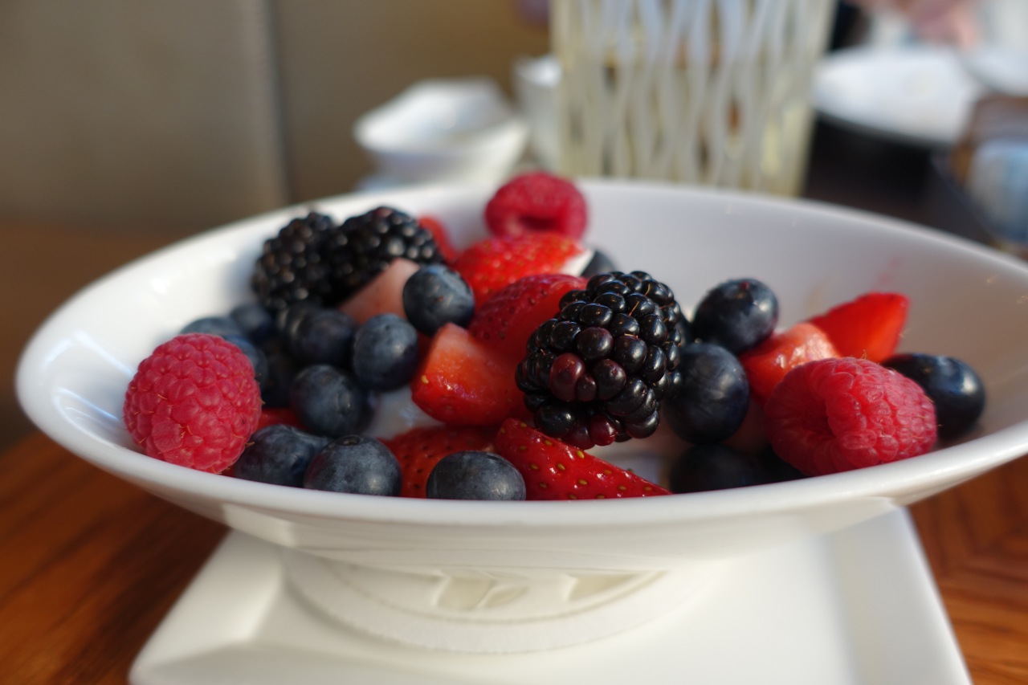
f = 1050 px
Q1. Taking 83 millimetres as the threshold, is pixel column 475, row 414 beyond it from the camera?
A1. yes

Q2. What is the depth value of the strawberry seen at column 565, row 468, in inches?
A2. 6.0 inches

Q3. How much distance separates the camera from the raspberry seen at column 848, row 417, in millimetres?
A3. 153 millimetres

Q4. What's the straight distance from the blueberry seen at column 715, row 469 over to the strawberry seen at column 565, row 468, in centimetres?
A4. 2.6 centimetres

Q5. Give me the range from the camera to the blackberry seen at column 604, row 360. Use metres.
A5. 0.153 metres

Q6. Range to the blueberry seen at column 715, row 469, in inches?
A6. 6.4 inches

